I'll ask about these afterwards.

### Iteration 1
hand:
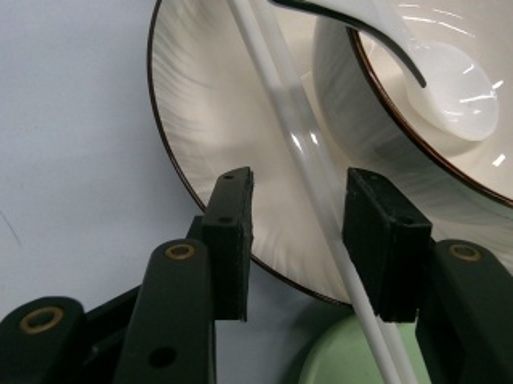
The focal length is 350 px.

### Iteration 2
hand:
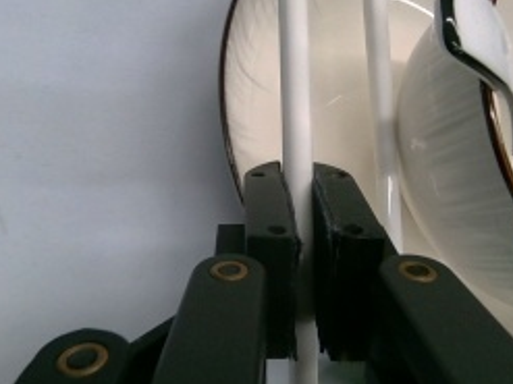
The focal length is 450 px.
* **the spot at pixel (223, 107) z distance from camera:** 5 inches.
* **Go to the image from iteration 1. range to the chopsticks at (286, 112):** 4 inches.
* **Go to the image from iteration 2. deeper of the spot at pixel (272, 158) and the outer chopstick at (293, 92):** The spot at pixel (272, 158).
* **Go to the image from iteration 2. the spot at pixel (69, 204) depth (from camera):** 5 inches.
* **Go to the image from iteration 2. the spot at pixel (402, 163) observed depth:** 5 inches.
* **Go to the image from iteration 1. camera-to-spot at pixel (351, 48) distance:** 3 inches.
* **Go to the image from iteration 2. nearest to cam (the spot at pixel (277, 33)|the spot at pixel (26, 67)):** The spot at pixel (26, 67).
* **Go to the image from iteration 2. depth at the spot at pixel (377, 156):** 5 inches.
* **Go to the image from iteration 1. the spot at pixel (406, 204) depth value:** 3 inches.
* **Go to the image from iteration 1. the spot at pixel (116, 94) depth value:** 6 inches.
